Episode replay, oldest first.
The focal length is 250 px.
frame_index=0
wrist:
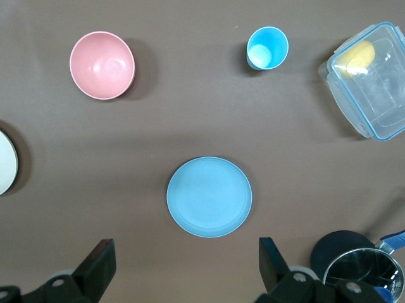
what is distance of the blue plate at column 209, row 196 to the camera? 59.8 centimetres
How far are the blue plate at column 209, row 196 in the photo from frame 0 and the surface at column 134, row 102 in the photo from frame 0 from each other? 28.5 centimetres
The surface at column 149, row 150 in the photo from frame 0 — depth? 58.7 centimetres
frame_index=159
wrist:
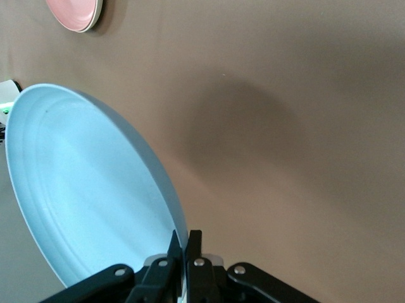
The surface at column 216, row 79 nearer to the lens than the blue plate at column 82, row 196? nope
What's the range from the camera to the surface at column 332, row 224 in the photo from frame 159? 35.4 centimetres
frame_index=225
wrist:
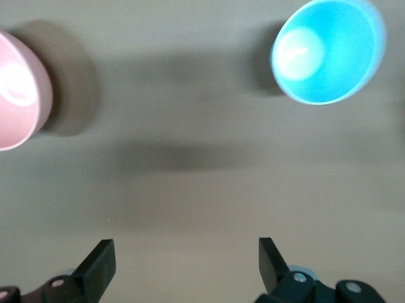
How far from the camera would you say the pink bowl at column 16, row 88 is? 30.1 centimetres
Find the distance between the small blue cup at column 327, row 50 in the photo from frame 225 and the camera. 24.1 centimetres
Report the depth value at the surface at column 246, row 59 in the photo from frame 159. 36.2 centimetres
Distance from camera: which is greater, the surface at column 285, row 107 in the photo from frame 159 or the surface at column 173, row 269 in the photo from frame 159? the surface at column 285, row 107 in the photo from frame 159
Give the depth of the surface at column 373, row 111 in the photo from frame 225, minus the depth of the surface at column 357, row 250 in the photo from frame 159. -6.6 centimetres
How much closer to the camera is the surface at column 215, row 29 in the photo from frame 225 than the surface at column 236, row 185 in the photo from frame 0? 32.5 centimetres
